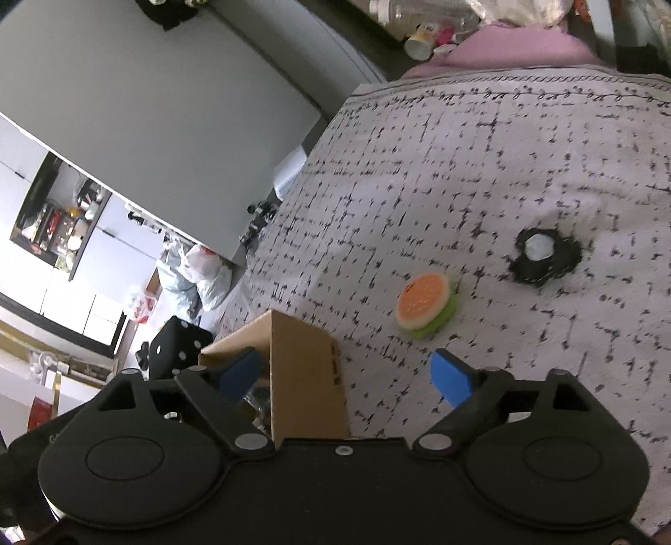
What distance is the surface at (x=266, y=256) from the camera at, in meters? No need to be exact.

Approx. 0.49 m.

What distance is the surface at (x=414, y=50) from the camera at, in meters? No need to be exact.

Approx. 0.53 m.

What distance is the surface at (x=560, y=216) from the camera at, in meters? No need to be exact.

Approx. 0.23 m.

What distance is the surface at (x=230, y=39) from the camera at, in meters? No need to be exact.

Approx. 1.05 m.

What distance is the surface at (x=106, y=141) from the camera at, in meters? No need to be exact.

Approx. 0.88 m.

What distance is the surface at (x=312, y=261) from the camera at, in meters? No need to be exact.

Approx. 0.42 m.

